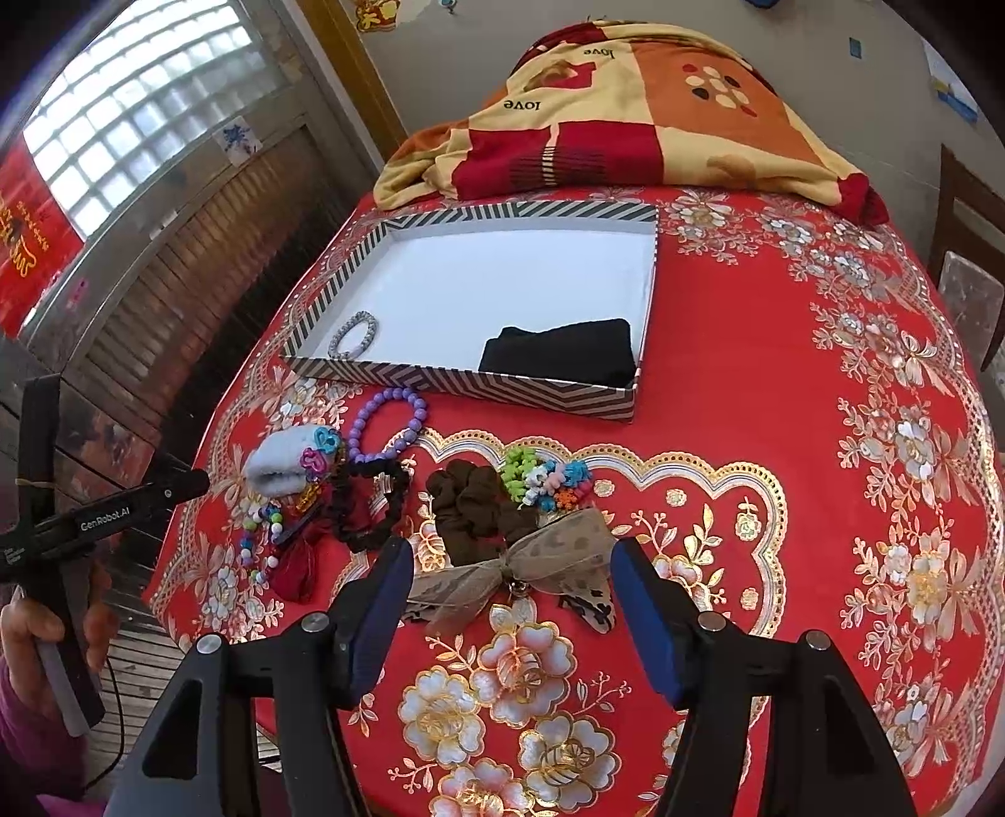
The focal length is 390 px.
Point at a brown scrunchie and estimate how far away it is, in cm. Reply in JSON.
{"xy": [472, 509], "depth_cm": 22.0}
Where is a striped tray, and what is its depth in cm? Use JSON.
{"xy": [559, 395], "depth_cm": 23.7}
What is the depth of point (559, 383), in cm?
22.5
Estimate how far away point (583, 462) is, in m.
0.226
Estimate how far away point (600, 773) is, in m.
0.149
